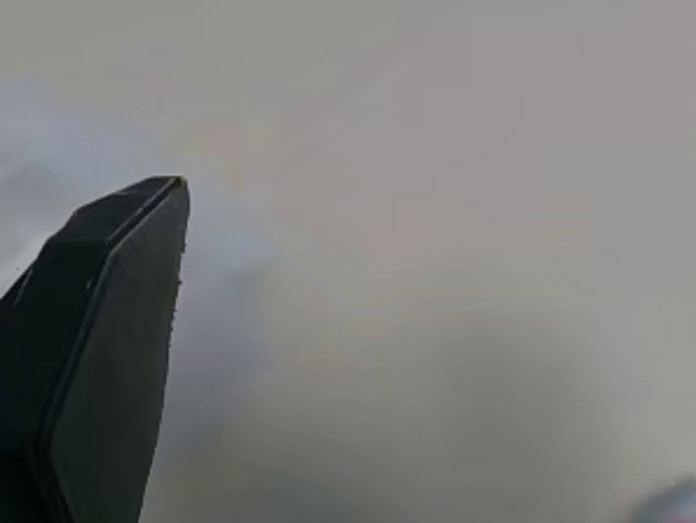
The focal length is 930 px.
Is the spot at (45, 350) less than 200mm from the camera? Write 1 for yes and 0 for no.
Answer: 1
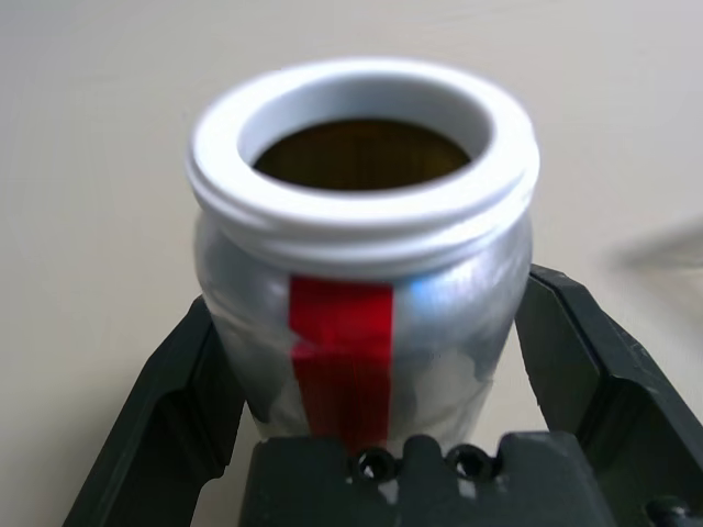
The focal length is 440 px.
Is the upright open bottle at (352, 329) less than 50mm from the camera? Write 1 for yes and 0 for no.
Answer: 0
